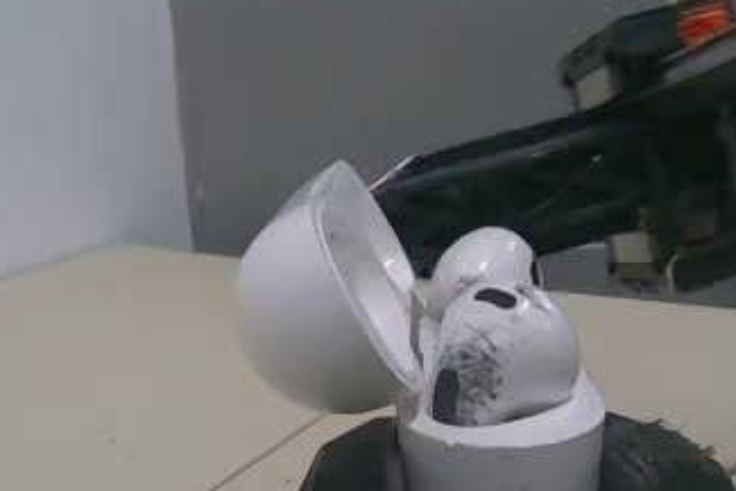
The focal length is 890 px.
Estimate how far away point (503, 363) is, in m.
0.082
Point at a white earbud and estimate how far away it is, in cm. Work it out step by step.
Location: (492, 256)
Edges: (421, 286), (531, 250)
Apparent size = √((531 - 421)² + (286 - 250)²) = 116 px
Actual size ≈ 1.3 cm
Distance from the camera = focal length · actual size / apparent size = 890 · 1.3 / 116 = 10.0 cm
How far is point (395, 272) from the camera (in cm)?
10.1
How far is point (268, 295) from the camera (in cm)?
9.4
